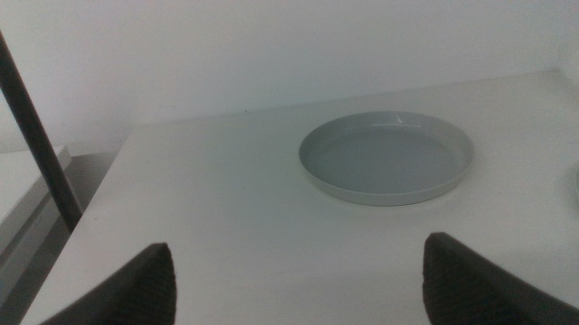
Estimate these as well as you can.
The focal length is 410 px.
what's the side-to-side gap from the fingers to the dark pole at pixel (x=37, y=135)
[cm] Reply in plain English. The TCP must translate sideways to align with the dark pole at pixel (x=37, y=135), by 24.3 cm left.
what's the side-to-side gap from the fingers to the grey-blue bowl at pixel (x=387, y=155)
[cm] Reply in plain English. The TCP must translate sideways to align with the grey-blue bowl at pixel (x=387, y=155), by 11.1 cm right.
Would the gripper still be short of the dark pole at pixel (x=37, y=135) after advancing 17 cm in the direction it points? Yes
Approach-axis distance from fingertips to the grey-blue bowl at pixel (x=387, y=155), please. [cm] Reply in plain English. Ignoring sideways offset, the grey-blue bowl at pixel (x=387, y=155) is ahead of the fingertips along the tool axis by 34.8 cm.
